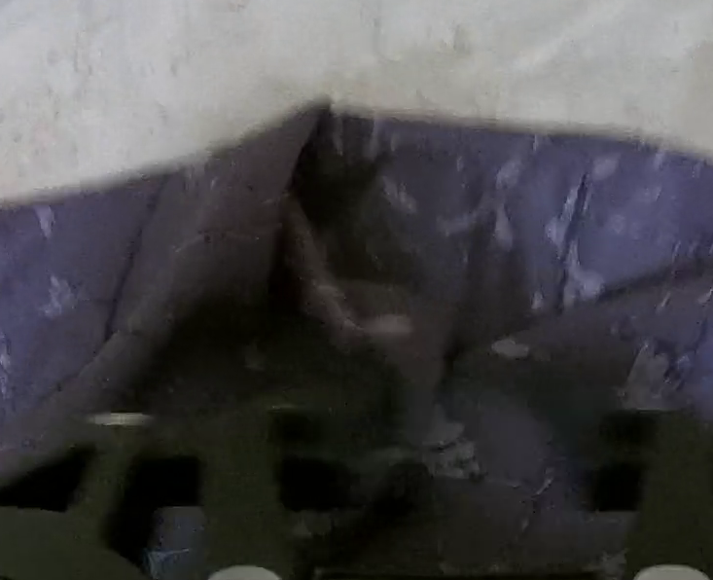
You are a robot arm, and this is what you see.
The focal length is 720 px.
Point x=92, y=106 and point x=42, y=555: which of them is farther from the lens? point x=92, y=106
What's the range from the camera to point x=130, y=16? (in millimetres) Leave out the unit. 554
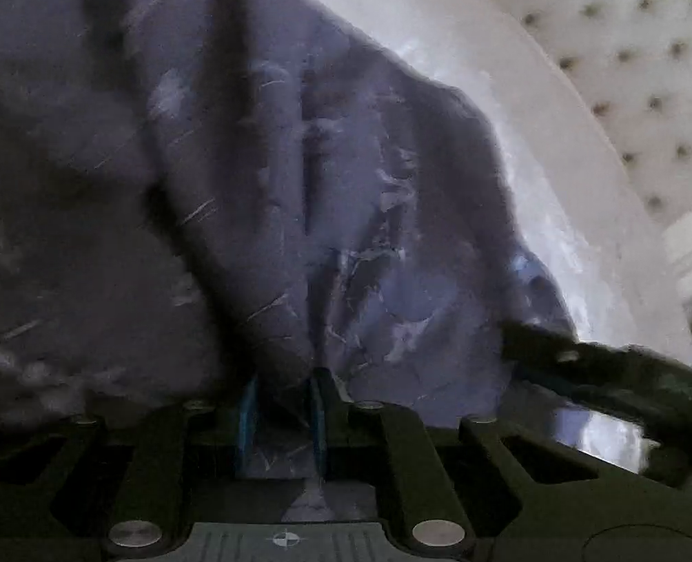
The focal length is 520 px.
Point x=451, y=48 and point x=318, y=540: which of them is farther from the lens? point x=451, y=48
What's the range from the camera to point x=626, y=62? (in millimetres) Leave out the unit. 1106
